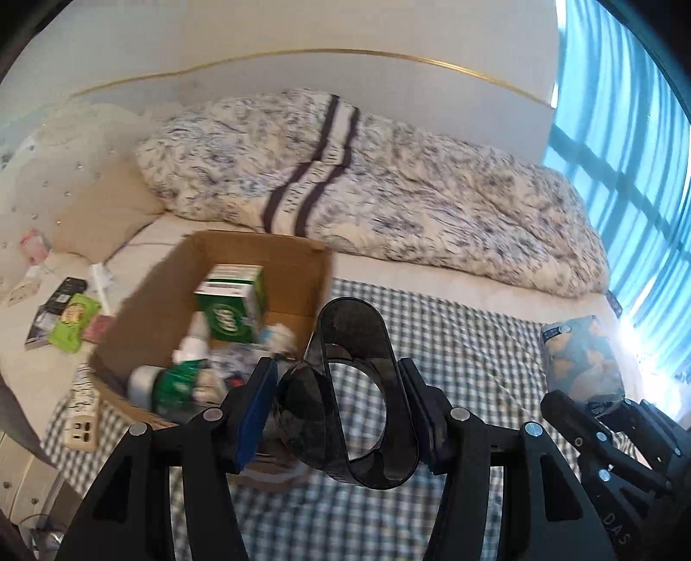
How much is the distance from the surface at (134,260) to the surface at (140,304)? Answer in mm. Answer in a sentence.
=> Taking depth into account, the surface at (134,260) and the surface at (140,304) are 401 mm apart.
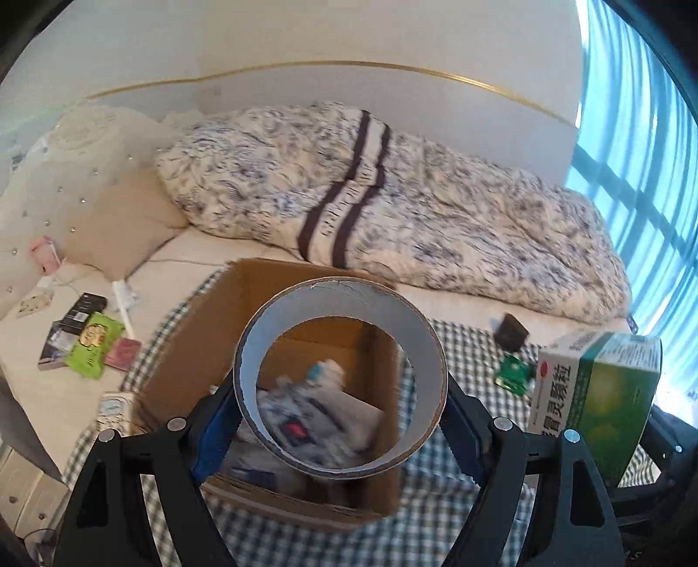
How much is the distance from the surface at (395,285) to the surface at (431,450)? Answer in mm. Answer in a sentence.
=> Taking depth into account, the surface at (395,285) and the surface at (431,450) are 361 mm apart.
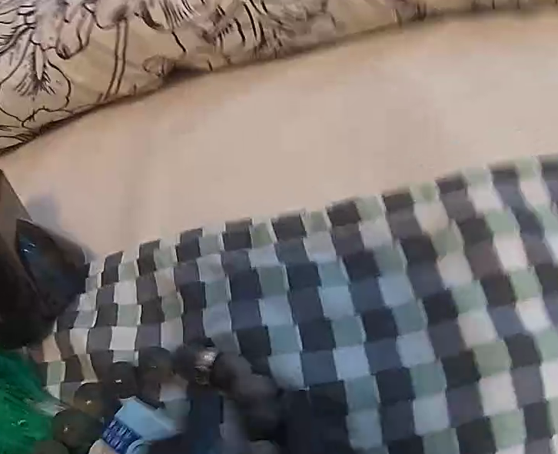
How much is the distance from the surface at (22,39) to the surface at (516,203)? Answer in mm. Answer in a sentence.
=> Taking depth into account, the surface at (22,39) and the surface at (516,203) are 265 mm apart.
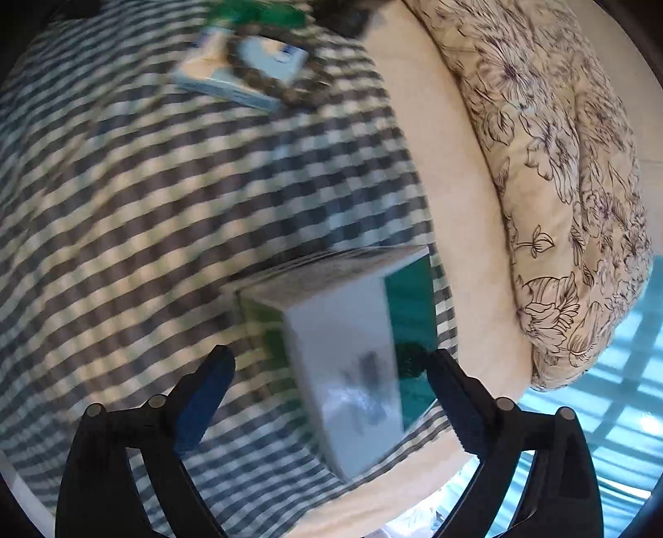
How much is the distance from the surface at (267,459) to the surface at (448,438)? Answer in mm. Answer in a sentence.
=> Taking depth into account, the surface at (267,459) and the surface at (448,438) are 214 mm apart.
